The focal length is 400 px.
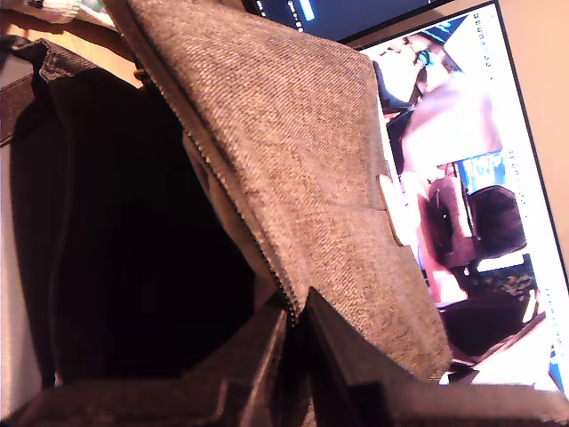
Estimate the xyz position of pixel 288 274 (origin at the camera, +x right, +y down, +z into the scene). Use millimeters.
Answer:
(-1, 17, 115)

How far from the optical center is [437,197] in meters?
0.540

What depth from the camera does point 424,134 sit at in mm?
541

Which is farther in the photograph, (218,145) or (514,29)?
(514,29)

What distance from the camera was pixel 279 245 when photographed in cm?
11.6

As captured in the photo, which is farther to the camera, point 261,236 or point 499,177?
point 499,177

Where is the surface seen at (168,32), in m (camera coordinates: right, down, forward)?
(-0.033, -0.050, 0.111)

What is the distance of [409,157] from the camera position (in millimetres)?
547

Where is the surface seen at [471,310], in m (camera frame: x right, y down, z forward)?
(0.239, 0.124, 0.533)

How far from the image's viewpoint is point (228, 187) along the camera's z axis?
0.362ft

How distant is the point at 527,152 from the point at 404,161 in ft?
0.493

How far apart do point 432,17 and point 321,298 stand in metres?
0.534

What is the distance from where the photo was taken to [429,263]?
54.6 cm

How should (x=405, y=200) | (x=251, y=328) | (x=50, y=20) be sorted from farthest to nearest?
(x=405, y=200) > (x=50, y=20) > (x=251, y=328)

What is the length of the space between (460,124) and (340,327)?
19.73 inches

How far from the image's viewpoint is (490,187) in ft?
1.718

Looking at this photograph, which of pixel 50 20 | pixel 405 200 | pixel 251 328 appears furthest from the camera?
pixel 405 200

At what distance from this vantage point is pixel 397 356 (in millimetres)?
159

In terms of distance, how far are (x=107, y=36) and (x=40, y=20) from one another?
8.8 centimetres

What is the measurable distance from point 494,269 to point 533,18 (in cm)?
33.1

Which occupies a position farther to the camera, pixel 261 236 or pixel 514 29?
pixel 514 29

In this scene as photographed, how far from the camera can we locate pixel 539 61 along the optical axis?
0.526m

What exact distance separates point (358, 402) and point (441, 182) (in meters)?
0.513
